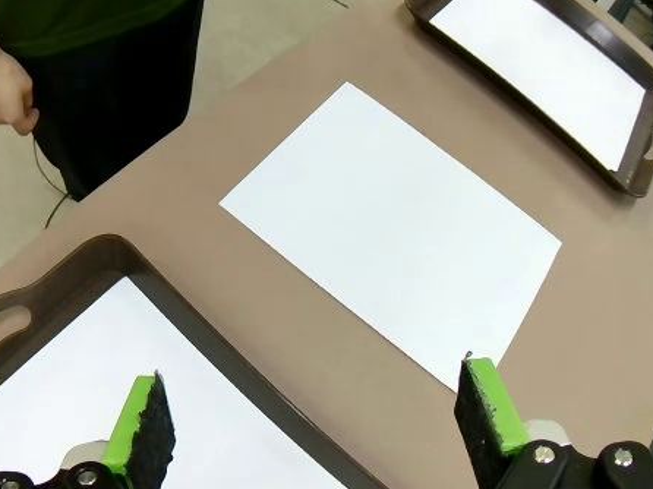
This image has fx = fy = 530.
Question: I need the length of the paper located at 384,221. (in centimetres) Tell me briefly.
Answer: Probably 30 centimetres.

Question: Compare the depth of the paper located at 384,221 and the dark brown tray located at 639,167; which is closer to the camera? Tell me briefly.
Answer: Closer: the paper

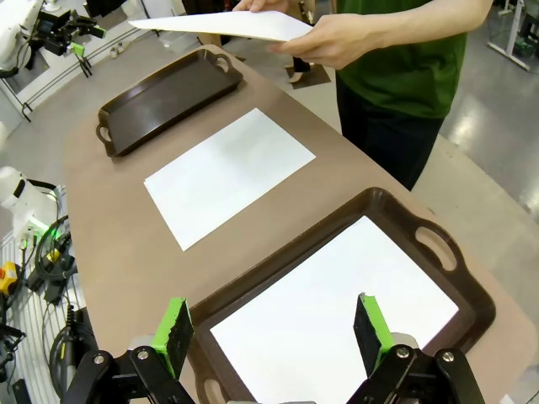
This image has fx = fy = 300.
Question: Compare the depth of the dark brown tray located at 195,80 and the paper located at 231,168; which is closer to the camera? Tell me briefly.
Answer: Closer: the paper

